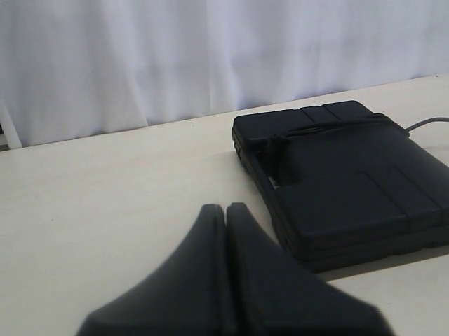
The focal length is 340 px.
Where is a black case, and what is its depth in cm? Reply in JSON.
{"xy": [354, 195], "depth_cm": 37.6}
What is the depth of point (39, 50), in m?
0.56
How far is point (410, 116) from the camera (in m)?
0.65
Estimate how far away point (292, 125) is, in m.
0.51
